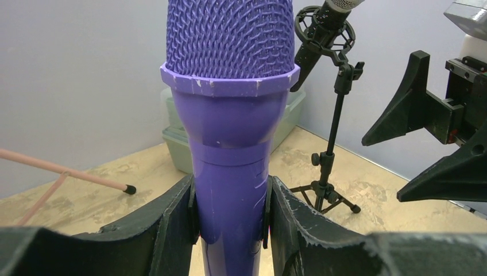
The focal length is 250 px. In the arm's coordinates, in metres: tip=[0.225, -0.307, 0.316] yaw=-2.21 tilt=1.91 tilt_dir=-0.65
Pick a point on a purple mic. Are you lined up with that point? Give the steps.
Purple mic: pixel (230, 71)
Going straight down, the gripper lands: below the picture
Offset right in the picture ≈ 0.002 m
Offset up in the picture ≈ -0.041 m (as if seen from straight overhead; perspective puts the point's pixel above the landing spot)
Picture right, in the arm's axes = (cos(yaw), sin(yaw)) = (cos(-2.21), sin(-2.21)) = (-0.597, -0.803)
Picture up, in the arm's axes = (-sin(yaw), cos(yaw)) = (0.803, -0.597)
Move = offset right × picture right + offset up × picture up = 0.002 × (-0.597, -0.803) + (-0.041) × (0.803, -0.597) = (-0.034, 0.023) m
Goal = tip + move = (0.225, -0.307) + (-0.034, 0.023) = (0.191, -0.284) m
Length of the move = √((-0.034)² + 0.023²) = 0.041 m
Lined up (within 0.02 m)? 0.041 ≥ 0.02, so no
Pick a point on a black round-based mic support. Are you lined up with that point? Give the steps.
Black round-based mic support: pixel (315, 45)
Going straight down, the gripper lands: below the picture
Offset right in the picture ≈ 0.108 m
Offset up in the picture ≈ 0.256 m
Picture right, in the arm's axes = (cos(yaw), sin(yaw)) = (cos(-2.21), sin(-2.21)) = (-0.597, -0.803)
Picture up, in the arm's axes = (-sin(yaw), cos(yaw)) = (0.803, -0.597)
Move = offset right × picture right + offset up × picture up = 0.108 × (-0.597, -0.803) + 0.256 × (0.803, -0.597) = (0.141, -0.240) m
Goal = tip + move = (0.225, -0.307) + (0.141, -0.240) = (0.366, -0.547) m
Length of the move = √(0.141² + (-0.240)²) = 0.278 m
Lined up (within 0.02 m)? 0.278 ≥ 0.02, so no
